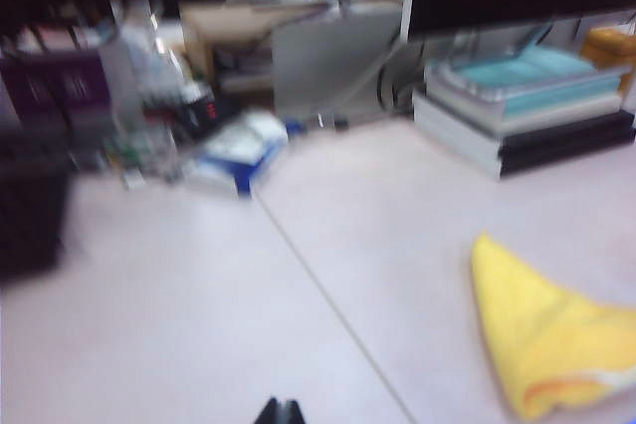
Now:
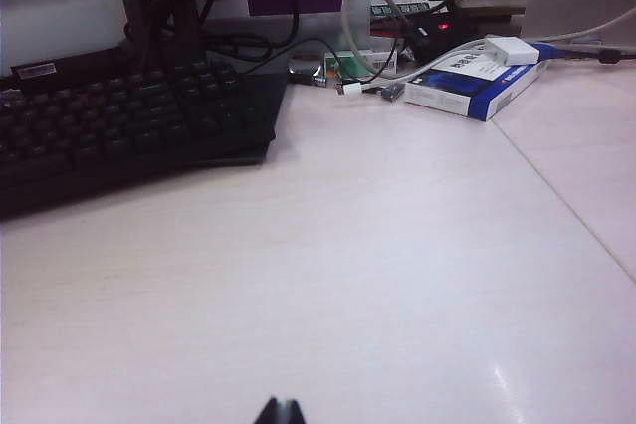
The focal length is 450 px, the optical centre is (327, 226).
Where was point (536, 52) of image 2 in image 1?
[284, 132]
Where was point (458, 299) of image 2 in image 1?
[226, 364]
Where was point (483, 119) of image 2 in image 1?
[248, 194]
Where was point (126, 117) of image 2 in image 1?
out of view
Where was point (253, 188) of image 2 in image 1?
[47, 298]
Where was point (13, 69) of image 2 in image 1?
out of view
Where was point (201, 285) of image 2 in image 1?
[11, 406]
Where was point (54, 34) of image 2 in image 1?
out of view
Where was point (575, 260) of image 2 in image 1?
[306, 312]
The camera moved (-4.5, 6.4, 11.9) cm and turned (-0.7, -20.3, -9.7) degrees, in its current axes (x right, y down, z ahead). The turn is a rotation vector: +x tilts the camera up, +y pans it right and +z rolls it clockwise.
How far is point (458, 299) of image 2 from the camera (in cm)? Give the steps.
Same point in image 1: (226, 364)
Lens distortion: small
With the camera's turn undone = (226, 364) rotated by (0.7, 20.3, 9.7) degrees = (366, 350)
Shift in x = 366 - 458 = -92 px
Pixels from centre = 366 - 327 = 39 px
Depth = (focal length * move right - pixels from centre * move ahead) / shift = (450 * (-4.5) - 39 * 11.9) / (-92) = (-2025 - 464.1) / (-92) = -2489.1 / (-92) = 27.1 cm
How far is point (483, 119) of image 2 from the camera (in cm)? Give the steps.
Same point in image 1: (248, 194)
Lens distortion: small
With the camera's turn undone = (248, 194) rotated by (0.7, 20.3, 9.7) degrees = (415, 189)
Shift in y = 189 - 119 = 70 px
Pixels from centre = 189 - 226 = -37 px
Depth = (focal length * move down - pixels from centre * move ahead) / shift = (450 * 6.4 - (-37) * 11.9) / 70 = (2880 - (-440.3)) / 70 = 3320.3 / 70 = 47.4 cm
